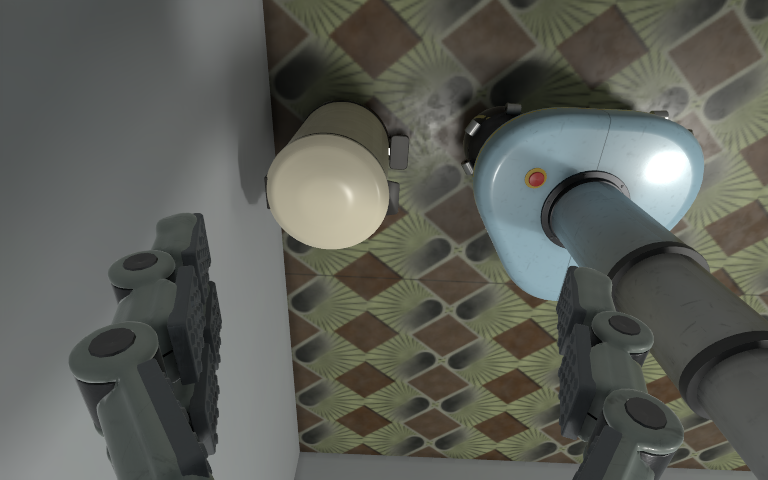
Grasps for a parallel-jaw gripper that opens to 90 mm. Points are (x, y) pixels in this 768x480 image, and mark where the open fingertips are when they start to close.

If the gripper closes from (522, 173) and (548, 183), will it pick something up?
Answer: Yes

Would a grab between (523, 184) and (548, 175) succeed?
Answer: Yes

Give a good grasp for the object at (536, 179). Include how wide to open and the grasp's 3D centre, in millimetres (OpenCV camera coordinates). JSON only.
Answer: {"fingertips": [[524, 186], [546, 170]], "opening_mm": 57, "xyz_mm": [334, -135, 929]}

